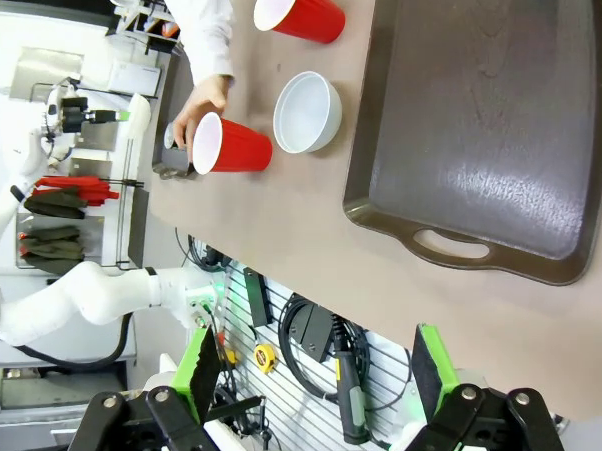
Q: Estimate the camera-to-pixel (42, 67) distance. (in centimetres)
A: 306.2 cm
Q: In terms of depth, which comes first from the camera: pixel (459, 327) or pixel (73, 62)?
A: pixel (459, 327)
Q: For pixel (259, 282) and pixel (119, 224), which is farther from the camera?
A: pixel (119, 224)
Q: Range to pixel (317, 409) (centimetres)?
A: 69.9 cm
